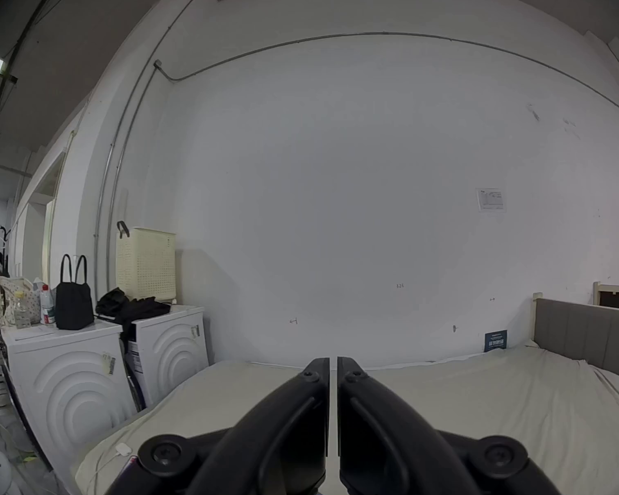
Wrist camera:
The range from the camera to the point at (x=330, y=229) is 1.39 m.
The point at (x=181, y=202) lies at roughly 1.71 m from the camera.
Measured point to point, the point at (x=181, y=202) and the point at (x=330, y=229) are 1.24 m apart.
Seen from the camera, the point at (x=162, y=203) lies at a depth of 1.77 m.
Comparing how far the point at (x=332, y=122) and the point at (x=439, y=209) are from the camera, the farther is the point at (x=332, y=122).
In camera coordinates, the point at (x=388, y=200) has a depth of 1.33 m.
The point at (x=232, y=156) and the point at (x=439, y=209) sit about 1.49 m from each other.
